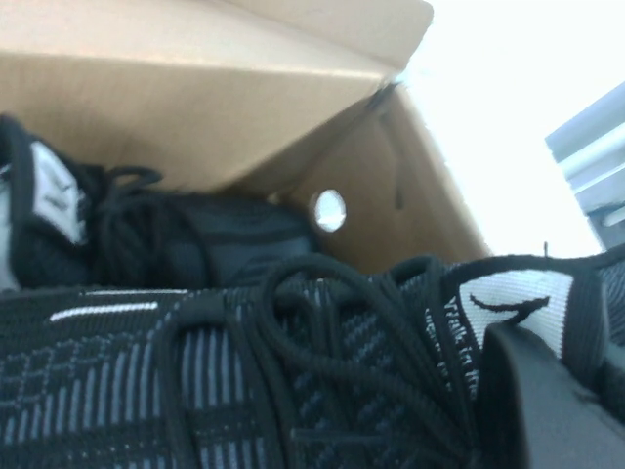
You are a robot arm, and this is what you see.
Query: I want to know how far the box wall at <195, 98> is from the camera. Answer in inches. Just the number. Don't guess: give unknown if it isn't shown.
Result: 9.8
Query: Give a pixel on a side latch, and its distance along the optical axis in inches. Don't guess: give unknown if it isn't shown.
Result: unknown
